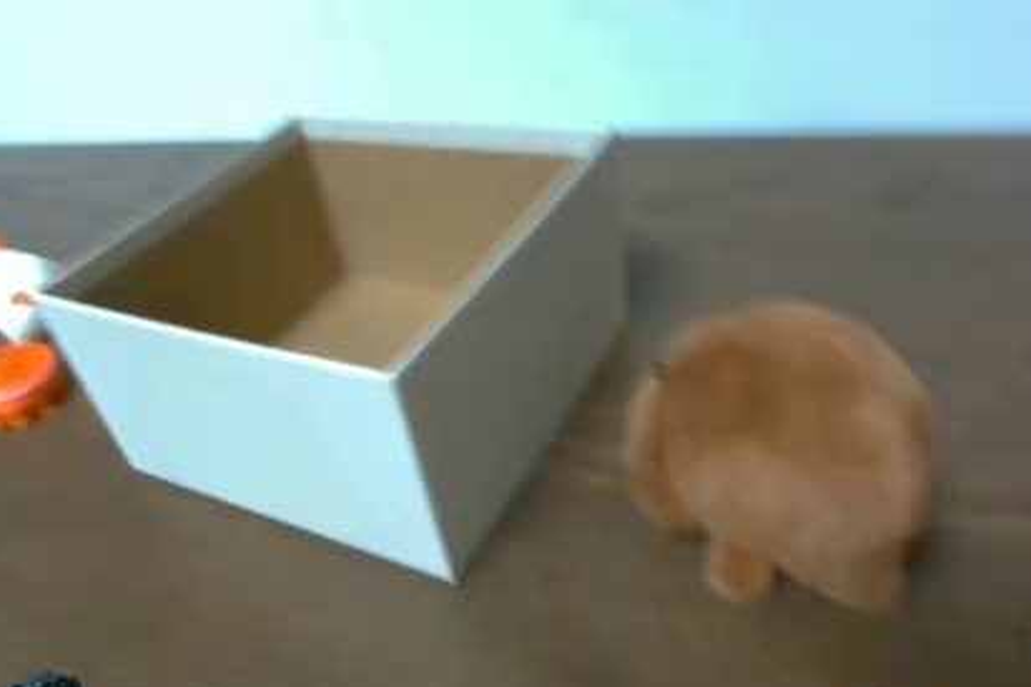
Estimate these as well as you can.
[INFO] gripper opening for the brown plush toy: 9.4 cm
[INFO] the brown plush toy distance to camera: 24.6 cm
